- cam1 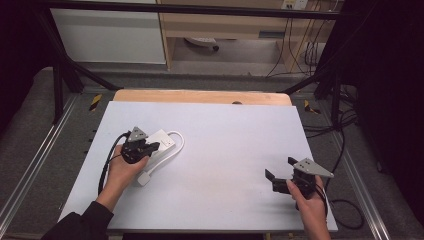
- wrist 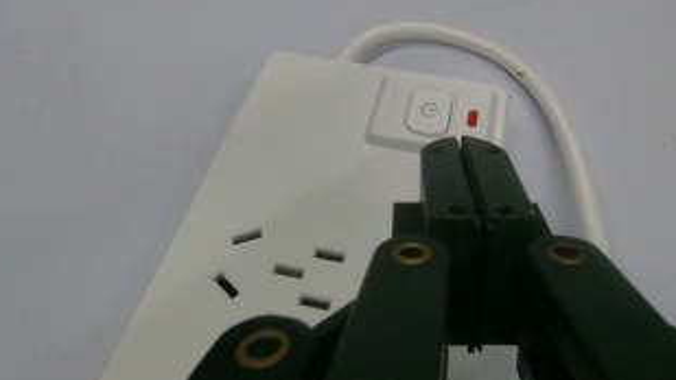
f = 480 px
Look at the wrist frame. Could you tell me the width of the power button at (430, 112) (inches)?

0.5 inches

